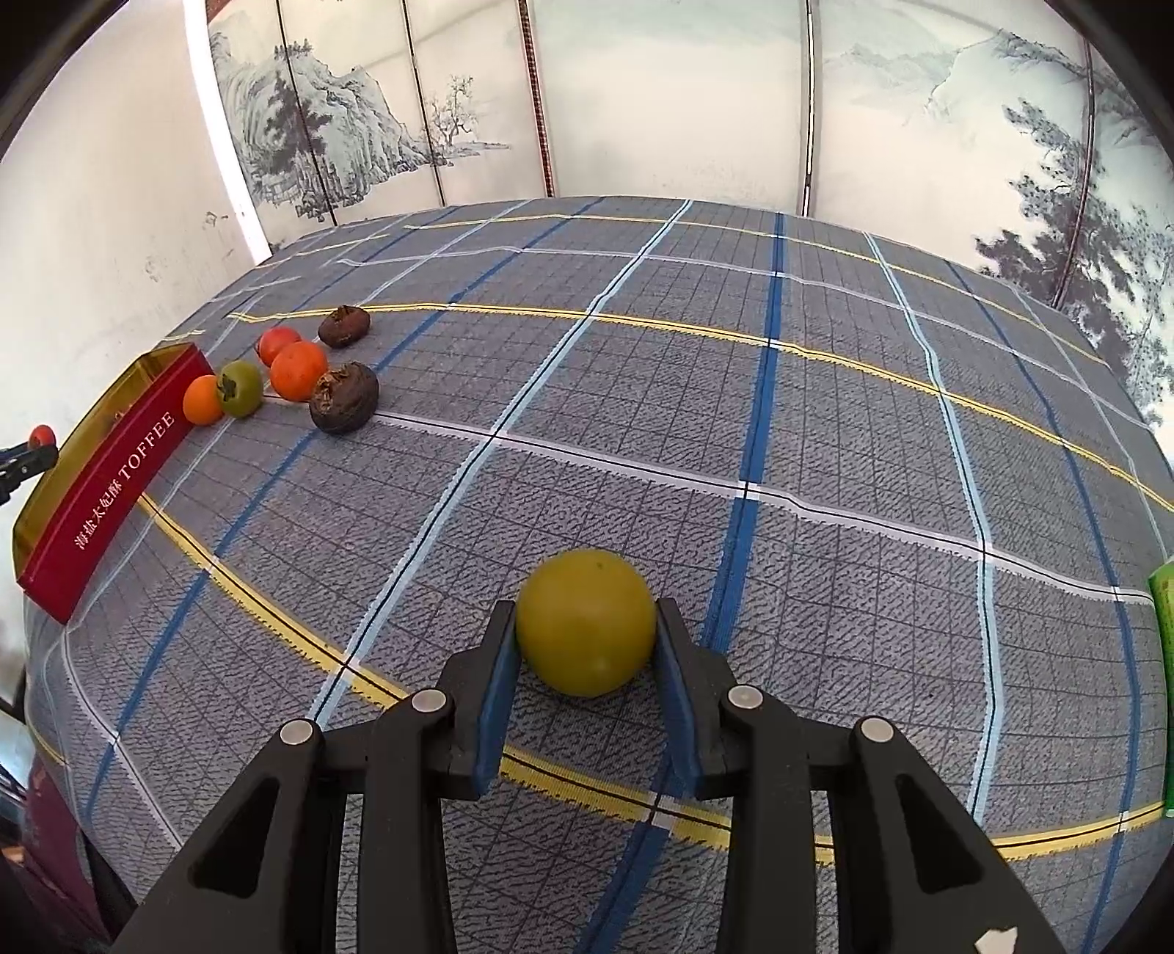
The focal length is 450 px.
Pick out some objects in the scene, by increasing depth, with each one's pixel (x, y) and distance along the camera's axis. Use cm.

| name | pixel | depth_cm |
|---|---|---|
| dark brown dried fruit | [345, 398] | 19.4 |
| orange fruit | [295, 370] | 21.6 |
| orange fruit | [275, 339] | 25.5 |
| dark brown dried fruit | [347, 324] | 26.2 |

